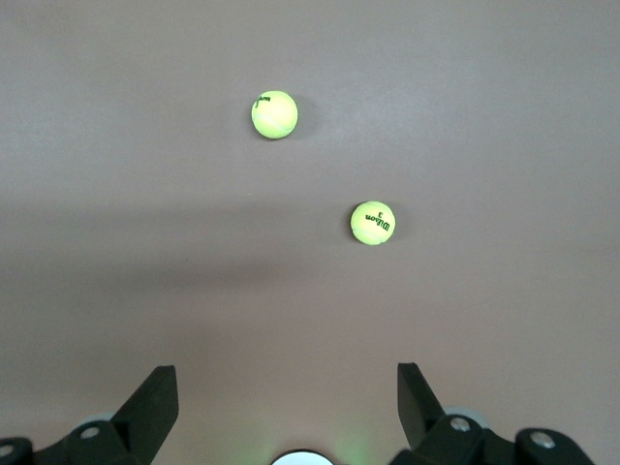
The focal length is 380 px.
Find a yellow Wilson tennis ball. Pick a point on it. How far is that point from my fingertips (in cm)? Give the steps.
Where the fingertips would meet: at (287, 370), depth ≈ 16.4 cm
Yellow Wilson tennis ball: at (274, 108), depth ≈ 52.7 cm
Ahead = object depth - fingertip depth = 52.7 - 16.4 = 36.3 cm
Right of the fingertips ≈ -4.2 cm
Down from the fingertips ≈ -23.6 cm
Total distance = √(ahead² + right² + down²) = √(36.3² + (-4.2)² + (-23.6)²) = 43.5 cm
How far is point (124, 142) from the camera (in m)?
0.592
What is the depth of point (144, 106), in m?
0.581
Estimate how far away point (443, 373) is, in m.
0.685
